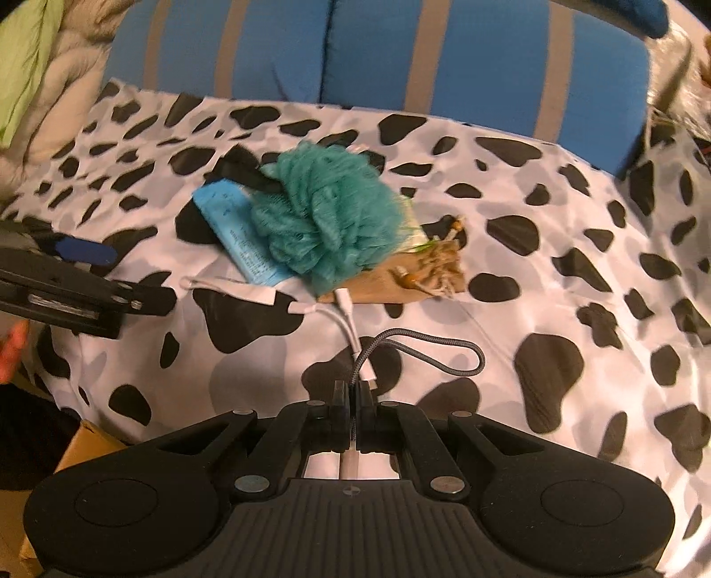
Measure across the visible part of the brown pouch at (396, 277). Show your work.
Physical size: about 10.3 cm
Endpoints: (346, 288), (459, 265)
Size in the image = sqrt((459 - 346)^2 + (288 - 265)^2) = 115 px
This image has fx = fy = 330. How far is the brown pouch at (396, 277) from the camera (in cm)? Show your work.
Depth = focal length * physical size / size in the image = 330 * 10.3 / 115 = 29.6 cm
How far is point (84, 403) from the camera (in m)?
0.258
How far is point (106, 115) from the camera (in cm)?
50.5
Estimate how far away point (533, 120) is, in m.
0.416
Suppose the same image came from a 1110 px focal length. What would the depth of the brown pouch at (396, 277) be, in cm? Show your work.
Depth = focal length * physical size / size in the image = 1110 * 10.3 / 115 = 99.4 cm
